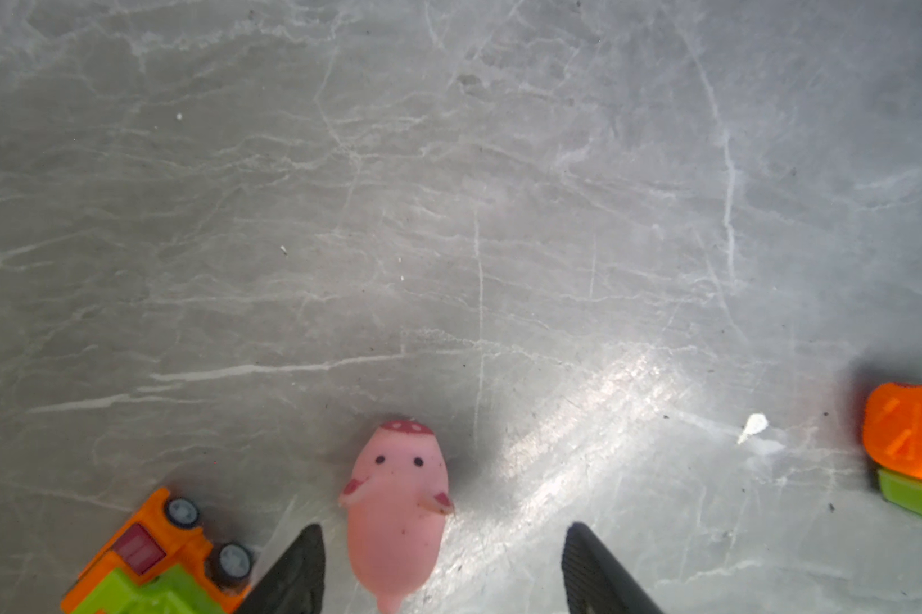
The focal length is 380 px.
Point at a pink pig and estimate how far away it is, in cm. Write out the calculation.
Pixel: (396, 513)
Edges: (347, 527), (454, 507)
Size in the image = sqrt((454 - 347)^2 + (527 - 507)^2) = 109 px
True size: about 3.2 cm
Distance = focal length * true size / size in the image = 380 * 3.2 / 109 = 11.2 cm
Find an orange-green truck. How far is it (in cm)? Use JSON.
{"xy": [149, 589], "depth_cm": 10.0}
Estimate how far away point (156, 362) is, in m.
0.127
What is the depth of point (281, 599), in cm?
7.0
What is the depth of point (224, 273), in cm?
12.8
